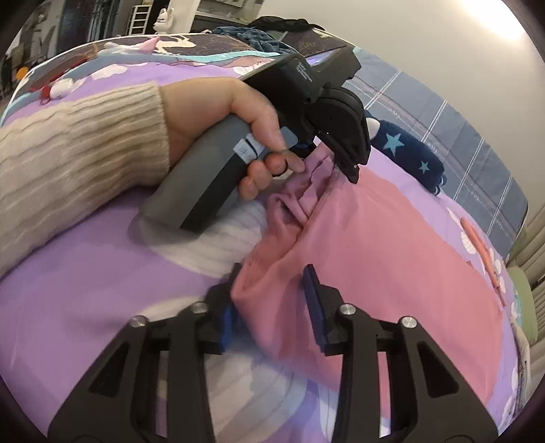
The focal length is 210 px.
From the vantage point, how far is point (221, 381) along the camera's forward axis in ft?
0.243

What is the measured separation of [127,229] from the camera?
0.105 metres

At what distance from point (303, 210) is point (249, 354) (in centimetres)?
10.6

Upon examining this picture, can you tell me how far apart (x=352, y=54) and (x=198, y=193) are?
18.5 centimetres

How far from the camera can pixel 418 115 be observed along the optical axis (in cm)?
77.3

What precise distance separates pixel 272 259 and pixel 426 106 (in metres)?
1.185

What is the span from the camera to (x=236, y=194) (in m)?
0.136

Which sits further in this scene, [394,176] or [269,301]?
[394,176]

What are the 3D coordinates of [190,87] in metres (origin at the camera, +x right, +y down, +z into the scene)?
(-0.050, -0.078, 0.103)

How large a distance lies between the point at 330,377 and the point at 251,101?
17.1cm

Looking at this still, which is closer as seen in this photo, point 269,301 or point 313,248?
point 269,301

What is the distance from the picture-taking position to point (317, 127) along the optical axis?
15.2 cm

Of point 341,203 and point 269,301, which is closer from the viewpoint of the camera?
point 269,301

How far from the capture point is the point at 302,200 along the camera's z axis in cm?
16.0

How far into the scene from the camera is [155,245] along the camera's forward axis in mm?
106

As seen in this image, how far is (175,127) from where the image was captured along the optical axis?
0.364 feet

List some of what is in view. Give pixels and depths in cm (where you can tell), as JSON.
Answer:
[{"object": "ribbed cream sleeve", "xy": [68, 146]}, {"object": "single soft pink garment", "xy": [391, 272], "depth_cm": 15.7}]

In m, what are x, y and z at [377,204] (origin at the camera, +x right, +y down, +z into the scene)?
(0.119, -0.012, 0.219)
